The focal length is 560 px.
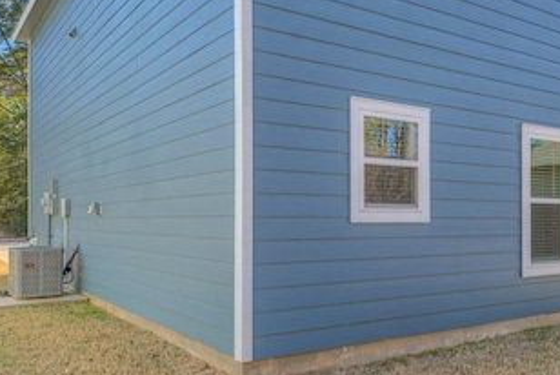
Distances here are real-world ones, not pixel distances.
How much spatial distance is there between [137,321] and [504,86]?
4.27m

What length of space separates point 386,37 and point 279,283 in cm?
209

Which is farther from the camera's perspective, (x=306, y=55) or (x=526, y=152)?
(x=526, y=152)

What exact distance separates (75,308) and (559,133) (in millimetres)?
5800

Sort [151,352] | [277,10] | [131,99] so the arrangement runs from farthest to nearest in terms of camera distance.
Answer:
[131,99] > [151,352] > [277,10]

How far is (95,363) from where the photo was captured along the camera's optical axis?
442 centimetres

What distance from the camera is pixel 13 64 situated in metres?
19.3

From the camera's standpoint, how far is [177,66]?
4772 mm

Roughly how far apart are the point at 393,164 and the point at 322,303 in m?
1.22

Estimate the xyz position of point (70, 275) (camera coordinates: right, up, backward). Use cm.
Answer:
(-292, -120, -822)

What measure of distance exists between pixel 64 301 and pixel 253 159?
4.68m

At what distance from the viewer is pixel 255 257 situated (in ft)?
12.2

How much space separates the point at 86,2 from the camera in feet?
24.9

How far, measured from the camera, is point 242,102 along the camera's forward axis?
143 inches

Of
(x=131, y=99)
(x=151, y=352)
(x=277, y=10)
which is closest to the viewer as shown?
(x=277, y=10)

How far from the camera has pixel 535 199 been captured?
17.9 feet

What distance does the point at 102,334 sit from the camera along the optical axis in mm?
5463

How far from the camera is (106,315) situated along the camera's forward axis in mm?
6459

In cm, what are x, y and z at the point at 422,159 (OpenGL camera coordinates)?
(119, 24, -453)

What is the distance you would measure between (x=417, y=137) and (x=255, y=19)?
5.62ft

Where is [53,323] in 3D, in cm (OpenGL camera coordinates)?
(-226, -134, -596)

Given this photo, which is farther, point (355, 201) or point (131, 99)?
point (131, 99)
